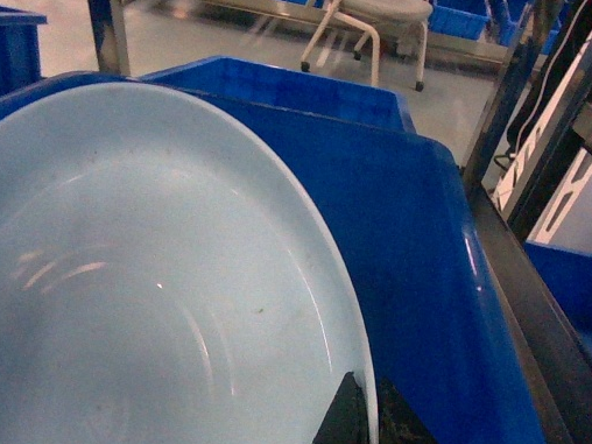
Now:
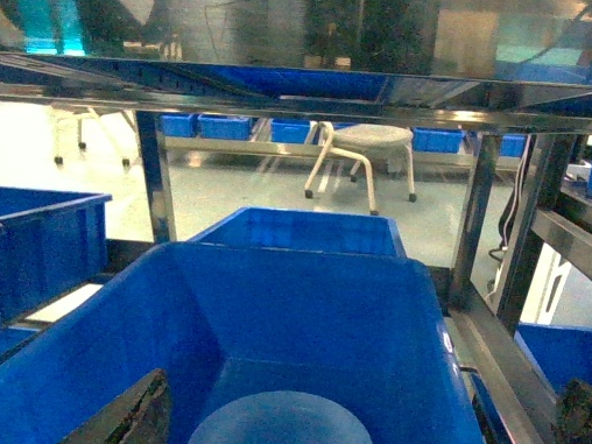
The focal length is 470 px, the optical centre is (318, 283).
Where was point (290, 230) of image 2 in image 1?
[275, 93]
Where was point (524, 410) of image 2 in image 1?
[531, 347]
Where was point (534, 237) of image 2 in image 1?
[572, 138]
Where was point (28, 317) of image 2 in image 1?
out of view
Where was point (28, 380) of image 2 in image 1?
out of view
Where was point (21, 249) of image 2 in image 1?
out of view
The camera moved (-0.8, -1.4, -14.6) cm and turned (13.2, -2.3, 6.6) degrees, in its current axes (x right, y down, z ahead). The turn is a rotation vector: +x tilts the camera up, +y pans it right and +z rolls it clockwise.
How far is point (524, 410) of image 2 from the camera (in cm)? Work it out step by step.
Match in image 1: (531, 347)
Lens distortion: small
Corrected for the turn = (531, 347) rotated by (-13.2, 2.3, -6.6) degrees = (580, 436)
Parallax in x = 580 − 524 = 56 px
Pixels from centre = 580 − 318 = 262 px
Depth = (focal length × move right − pixels from centre × move ahead) / parallax = (470 × (-0.8) − 262 × (-14.6)) / 56 = (-376 − (-3825.2)) / 56 = 3449.2 / 56 = 61.6 cm
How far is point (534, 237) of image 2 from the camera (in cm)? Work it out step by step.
Match in image 1: (572, 138)
Lens distortion: small
Corrected for the turn = (572, 138) rotated by (-13.2, 2.3, -6.6) degrees = (572, 221)
Parallax in x = 572 − 534 = 38 px
Pixels from centre = 572 − 318 = 254 px
Depth = (focal length × move right − pixels from centre × move ahead) / parallax = (470 × (-0.8) − 254 × (-14.6)) / 38 = (-376 − (-3708.4)) / 38 = 3332.4 / 38 = 87.7 cm
